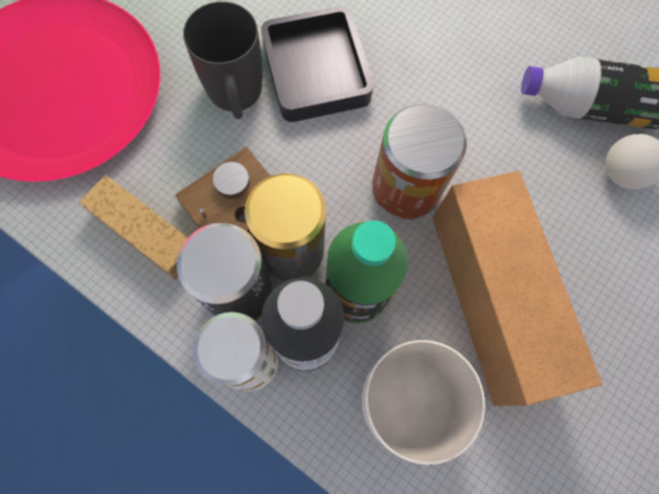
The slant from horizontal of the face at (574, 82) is 40 degrees.
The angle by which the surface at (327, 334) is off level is 64 degrees.
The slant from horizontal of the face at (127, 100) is 2 degrees.
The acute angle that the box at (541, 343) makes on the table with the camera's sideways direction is 76 degrees.
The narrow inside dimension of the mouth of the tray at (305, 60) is 0.090m.
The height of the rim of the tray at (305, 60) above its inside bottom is 0.020m.
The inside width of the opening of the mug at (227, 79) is 0.070m.
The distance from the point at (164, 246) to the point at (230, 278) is 0.132m.
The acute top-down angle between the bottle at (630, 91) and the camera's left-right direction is 9 degrees.
